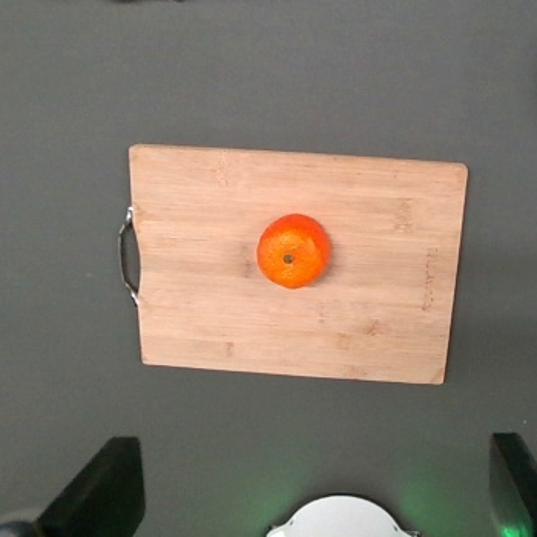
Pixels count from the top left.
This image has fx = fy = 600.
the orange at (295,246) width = 70 mm.
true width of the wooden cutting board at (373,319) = 322 mm.
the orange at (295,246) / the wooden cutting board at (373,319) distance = 130 mm.
